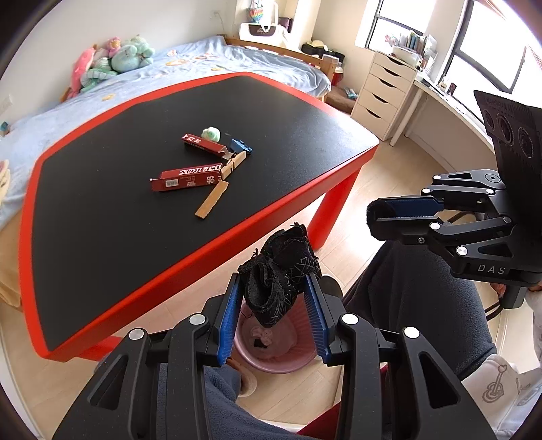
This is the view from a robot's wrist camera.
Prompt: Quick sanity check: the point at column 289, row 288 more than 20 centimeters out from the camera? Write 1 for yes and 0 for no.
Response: 0

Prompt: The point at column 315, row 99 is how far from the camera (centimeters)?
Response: Approx. 46.3 centimeters.

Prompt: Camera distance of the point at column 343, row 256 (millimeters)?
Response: Approx. 769 millimeters.

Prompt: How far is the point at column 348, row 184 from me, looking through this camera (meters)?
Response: Approx. 0.506 meters.

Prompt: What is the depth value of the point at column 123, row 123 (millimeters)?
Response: Approx. 317 millimeters.

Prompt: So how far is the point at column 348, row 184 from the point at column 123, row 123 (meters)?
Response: Approx. 0.558 meters.

